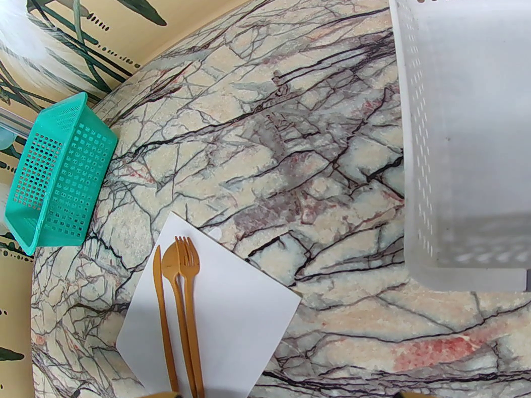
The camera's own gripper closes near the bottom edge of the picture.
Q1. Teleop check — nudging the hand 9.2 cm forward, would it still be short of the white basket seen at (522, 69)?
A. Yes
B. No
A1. A

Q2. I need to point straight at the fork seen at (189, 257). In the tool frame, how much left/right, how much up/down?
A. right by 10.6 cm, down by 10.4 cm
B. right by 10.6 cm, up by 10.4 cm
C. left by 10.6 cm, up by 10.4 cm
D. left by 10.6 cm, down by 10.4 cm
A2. D

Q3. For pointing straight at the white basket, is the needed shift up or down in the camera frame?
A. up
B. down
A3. A

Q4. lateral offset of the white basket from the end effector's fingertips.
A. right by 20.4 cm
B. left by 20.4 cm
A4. A

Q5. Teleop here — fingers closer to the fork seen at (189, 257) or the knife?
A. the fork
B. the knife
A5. A

